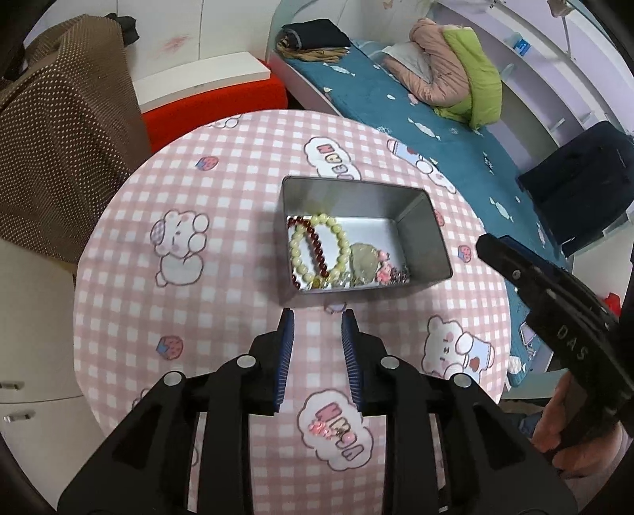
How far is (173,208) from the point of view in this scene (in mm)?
221

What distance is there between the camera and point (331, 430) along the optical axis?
179 millimetres

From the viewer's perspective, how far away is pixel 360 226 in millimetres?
267

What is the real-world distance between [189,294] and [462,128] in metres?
1.461

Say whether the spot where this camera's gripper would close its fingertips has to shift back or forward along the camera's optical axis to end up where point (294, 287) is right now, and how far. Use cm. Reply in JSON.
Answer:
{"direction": "forward", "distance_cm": 2.3}

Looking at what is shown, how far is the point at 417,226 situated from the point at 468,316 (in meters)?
0.143

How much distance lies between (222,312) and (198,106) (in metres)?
0.974

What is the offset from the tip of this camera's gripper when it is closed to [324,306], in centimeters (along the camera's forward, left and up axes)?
(9.3, -0.7, -1.4)

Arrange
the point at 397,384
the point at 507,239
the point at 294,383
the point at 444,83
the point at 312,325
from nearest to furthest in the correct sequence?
the point at 397,384 → the point at 507,239 → the point at 294,383 → the point at 312,325 → the point at 444,83

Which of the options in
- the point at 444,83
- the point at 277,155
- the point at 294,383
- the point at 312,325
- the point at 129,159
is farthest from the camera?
the point at 444,83

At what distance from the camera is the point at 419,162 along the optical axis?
342 millimetres

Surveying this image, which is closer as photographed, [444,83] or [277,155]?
[277,155]

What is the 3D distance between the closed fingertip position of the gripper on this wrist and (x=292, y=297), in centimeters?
4.6

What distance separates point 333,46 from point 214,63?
0.585m

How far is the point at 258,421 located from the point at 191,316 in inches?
4.34

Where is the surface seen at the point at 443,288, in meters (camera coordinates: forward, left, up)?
(0.268, -0.155, -0.042)

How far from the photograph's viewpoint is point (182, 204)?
0.225m

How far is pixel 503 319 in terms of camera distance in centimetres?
27.7

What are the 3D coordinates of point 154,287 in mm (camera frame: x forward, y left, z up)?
(189, 152, -30)

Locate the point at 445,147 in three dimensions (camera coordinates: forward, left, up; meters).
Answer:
(0.896, -0.565, 0.476)

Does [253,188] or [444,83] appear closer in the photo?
[253,188]

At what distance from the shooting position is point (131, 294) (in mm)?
179

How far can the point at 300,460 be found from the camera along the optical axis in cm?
16.3

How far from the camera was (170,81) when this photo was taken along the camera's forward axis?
28.05 inches

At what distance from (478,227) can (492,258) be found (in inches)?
10.07

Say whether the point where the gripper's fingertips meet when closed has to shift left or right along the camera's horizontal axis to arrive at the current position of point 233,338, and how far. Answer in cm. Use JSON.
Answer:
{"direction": "left", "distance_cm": 7.2}

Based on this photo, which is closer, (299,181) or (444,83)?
(299,181)
